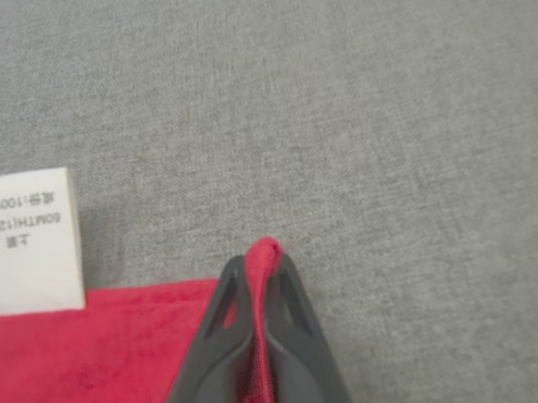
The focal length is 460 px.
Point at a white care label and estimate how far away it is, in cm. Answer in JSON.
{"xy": [16, 205], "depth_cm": 10.3}
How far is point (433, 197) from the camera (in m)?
0.103
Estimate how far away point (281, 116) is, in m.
0.126
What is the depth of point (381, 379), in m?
0.085
